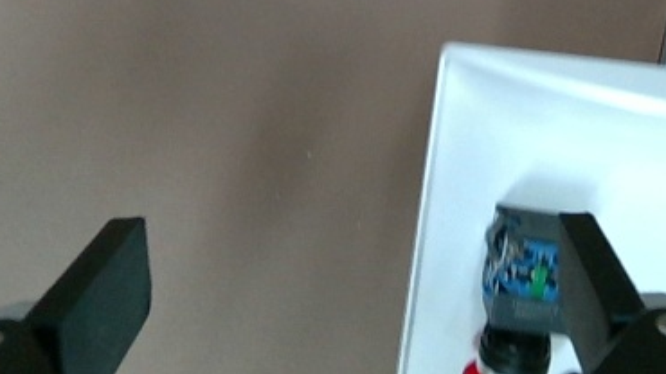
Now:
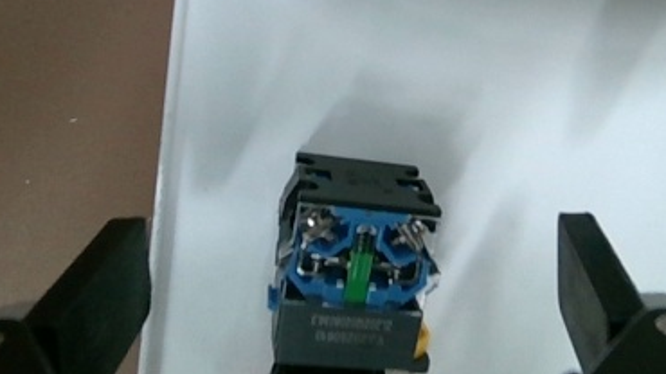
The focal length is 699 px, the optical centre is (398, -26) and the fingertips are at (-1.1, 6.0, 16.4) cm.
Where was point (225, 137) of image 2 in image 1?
[457, 196]
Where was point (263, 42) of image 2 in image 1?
[482, 143]
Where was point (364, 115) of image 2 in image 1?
[537, 183]
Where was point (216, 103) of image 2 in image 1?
[453, 177]
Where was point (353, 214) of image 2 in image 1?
[535, 244]
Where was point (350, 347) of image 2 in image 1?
[534, 321]
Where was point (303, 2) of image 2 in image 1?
[505, 120]
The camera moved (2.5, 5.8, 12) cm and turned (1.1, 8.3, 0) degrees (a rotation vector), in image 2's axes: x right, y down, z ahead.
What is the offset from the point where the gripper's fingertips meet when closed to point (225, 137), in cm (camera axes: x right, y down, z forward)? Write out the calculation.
In image 1: (457, 196)
Lens distortion: small
With the camera's turn undone = (457, 196) rotated by (-1.1, -8.3, 0) degrees = (356, 210)
Disparity in x = 356 - 225 = 131 px
Pixels from centre = 356 - 398 = -42 px
Depth = (focal length * move right - pixels from centre * move ahead) / disparity = (699 * 2.5 - (-42) * 12) / 131 = (1747.5 - (-504)) / 131 = 2251.5 / 131 = 17.2 cm
Right of the camera = (x - centre x) * depth / focal length = (225 - 398) * 17.2 / 699 = -4.3 cm
Down from the camera = (y - centre y) * depth / focal length = (137 - (-26)) * 17.2 / 699 = 4.0 cm
From the fingertips = (right, down, depth) - fingertips = (-4.3, 4.0, 17.2) - (-1.1, 6.0, 16.4) = (-3.2, -2.0, 0.8) cm
Is that point where the fingertips would close? no
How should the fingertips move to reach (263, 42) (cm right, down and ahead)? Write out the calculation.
In image 1: (482, 143)
Lens distortion: small
With the camera's turn undone = (482, 143) rotated by (-1.1, -8.3, 0) degrees = (380, 156)
Disparity in x = 380 - 263 = 117 px
Pixels from centre = 380 - 398 = -18 px
Depth = (focal length * move right - pixels from centre * move ahead) / disparity = (699 * 2.5 - (-18) * 12) / 117 = (1747.5 - (-216)) / 117 = 1963.5 / 117 = 16.8 cm
Right of the camera = (x - centre x) * depth / focal length = (263 - 398) * 16.8 / 699 = -3.2 cm
Down from the camera = (y - centre y) * depth / focal length = (42 - (-26)) * 16.8 / 699 = 1.6 cm
From the fingertips = (right, down, depth) - fingertips = (-3.2, 1.6, 16.8) - (-1.1, 6.0, 16.4) = (-2.1, -4.4, 0.4) cm
Is that point where the fingertips would close? no
